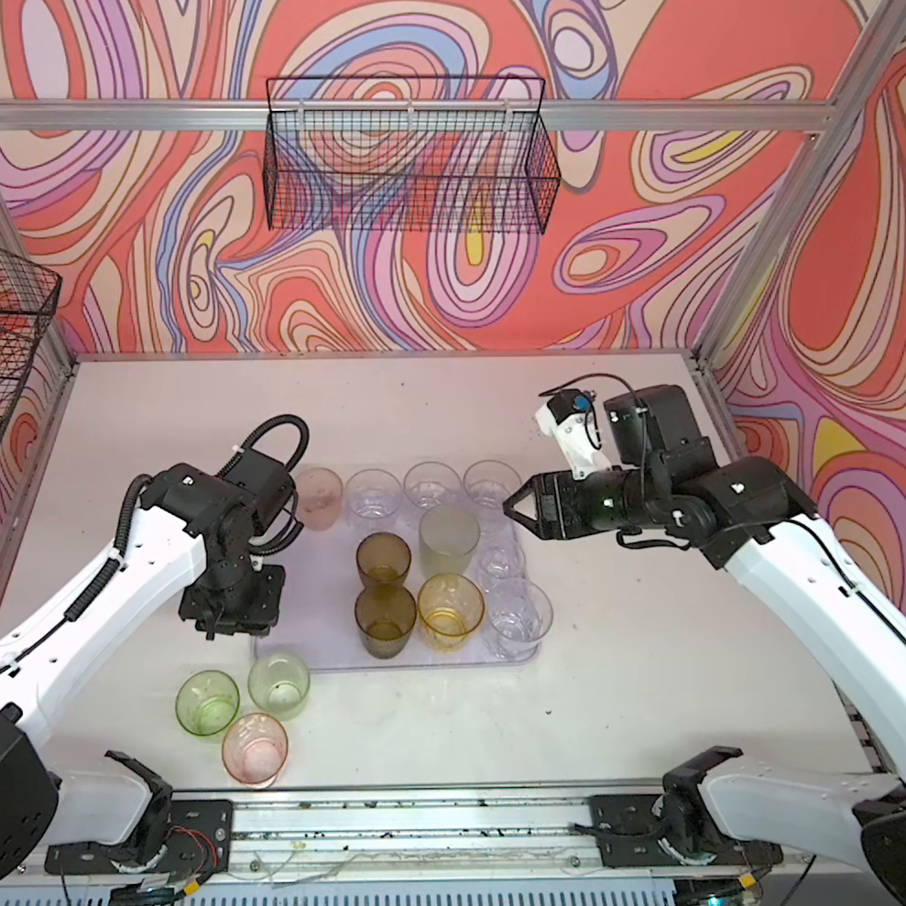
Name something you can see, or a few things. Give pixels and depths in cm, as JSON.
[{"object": "pale green glass front", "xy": [451, 534], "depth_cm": 87.5}, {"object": "clear glass", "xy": [485, 484], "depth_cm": 98.6}, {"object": "small clear glass", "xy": [501, 562], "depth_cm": 93.1}, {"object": "green glass", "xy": [208, 702], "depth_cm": 83.8}, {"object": "pink glass", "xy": [255, 749], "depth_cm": 81.0}, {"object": "yellow glass", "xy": [451, 608], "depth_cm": 90.6}]
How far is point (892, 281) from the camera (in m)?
0.83
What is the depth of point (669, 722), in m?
0.83
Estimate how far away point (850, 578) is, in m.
0.46
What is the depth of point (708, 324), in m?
1.22
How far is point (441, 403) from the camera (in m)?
1.16
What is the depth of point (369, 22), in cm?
84.8
